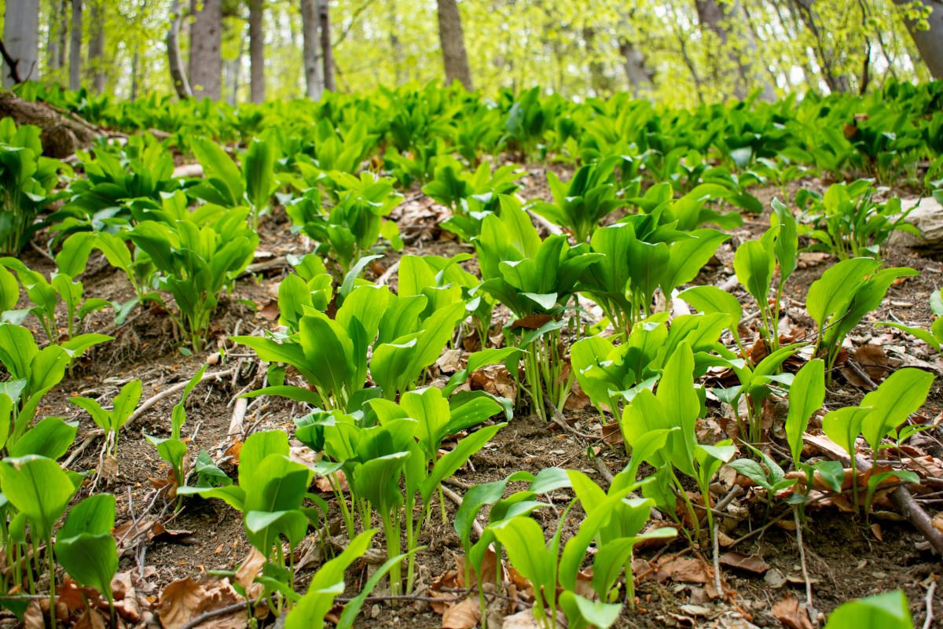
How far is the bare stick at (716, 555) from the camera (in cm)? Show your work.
Edges: (713, 523), (720, 598)
Actual size ≈ 17.1 cm
Size in the image = √((720 − 713)² + (598 − 523)²) = 75 px
Focal length ≈ 650 px
Distance from the camera = focal length × actual size / size in the image = 650 × 17.1 / 75 = 148.2 cm
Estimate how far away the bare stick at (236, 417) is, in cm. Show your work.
Edges: (243, 397), (233, 435)
Actual size ≈ 14.3 cm
Size in the image = √((243 − 233)² + (435 − 397)²) = 39 px
Distance from the camera = focal length × actual size / size in the image = 650 × 14.3 / 39 = 238.3 cm
